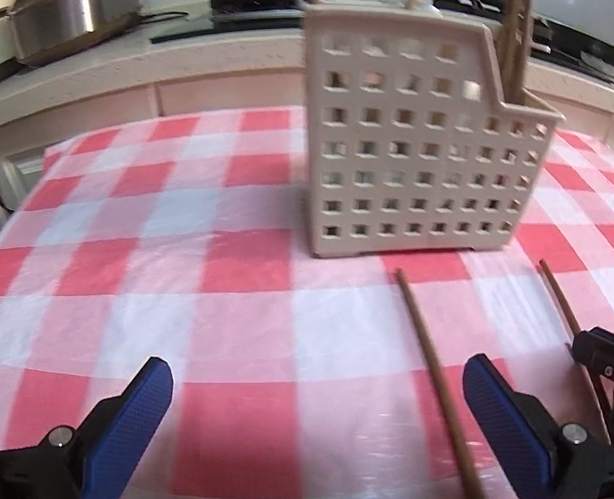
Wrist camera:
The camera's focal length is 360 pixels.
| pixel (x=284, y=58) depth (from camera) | 14.7in. |
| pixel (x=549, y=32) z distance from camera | 20.1in. |
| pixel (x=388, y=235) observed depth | 8.5in. |
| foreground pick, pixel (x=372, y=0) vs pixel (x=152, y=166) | Pixel (x=152, y=166). |
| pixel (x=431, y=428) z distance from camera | 5.6in. |
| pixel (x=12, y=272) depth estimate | 8.7in. |
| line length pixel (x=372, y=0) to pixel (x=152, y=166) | 31.4in. |
